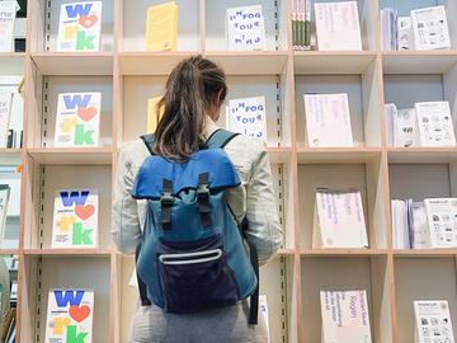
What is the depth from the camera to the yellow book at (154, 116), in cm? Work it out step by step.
Edge pixels: (155, 96), (154, 131)
Real span parallel to the image plane ≈ 17.1 cm
Apparent span = √((155 - 154)² + (131 - 96)²) = 35 px
Focal length ≈ 630 px
Depth = focal length · real span / apparent span = 630 · 17.1 / 35 = 307.8 cm
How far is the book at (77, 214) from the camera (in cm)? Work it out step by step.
Edge pixels: (75, 189), (75, 247)
Real span parallel to the image plane ≈ 27.2 cm
Apparent span = 247 - 189 = 58 px
Depth = focal length · real span / apparent span = 630 · 27.2 / 58 = 295.4 cm
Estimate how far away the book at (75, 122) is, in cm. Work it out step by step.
Edge pixels: (78, 92), (78, 146)
Real span parallel to the image plane ≈ 26.0 cm
Apparent span = 146 - 92 = 54 px
Depth = focal length · real span / apparent span = 630 · 26.0 / 54 = 303.3 cm
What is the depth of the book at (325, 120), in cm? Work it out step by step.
Edge pixels: (328, 93), (328, 146)
Real span parallel to the image plane ≈ 25.5 cm
Apparent span = 146 - 93 = 53 px
Depth = focal length · real span / apparent span = 630 · 25.5 / 53 = 303.1 cm
